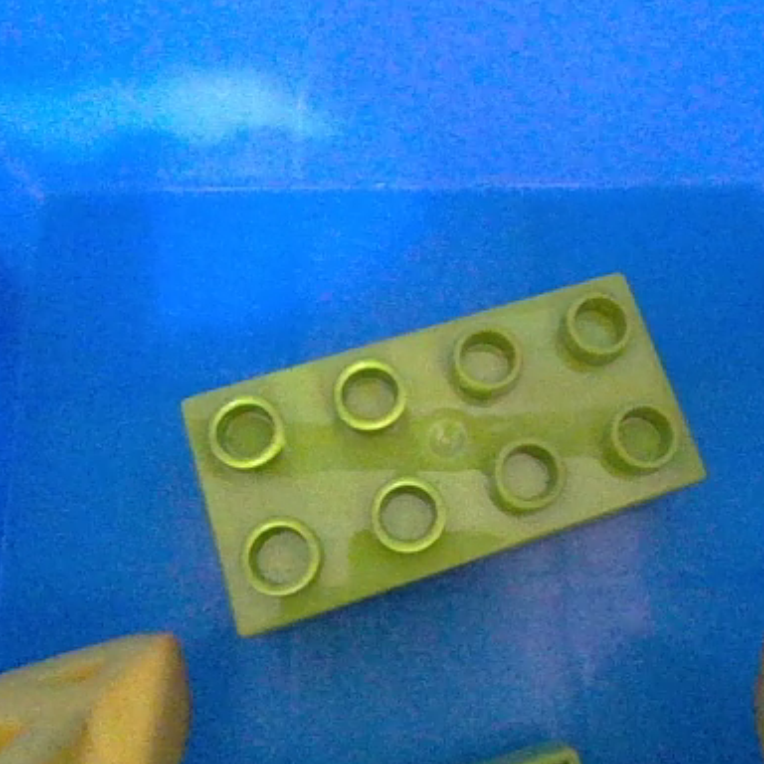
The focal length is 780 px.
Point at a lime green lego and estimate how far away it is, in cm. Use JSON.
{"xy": [384, 464], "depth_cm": 10.1}
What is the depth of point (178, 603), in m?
0.113
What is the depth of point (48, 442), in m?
0.118
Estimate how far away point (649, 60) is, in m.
0.106
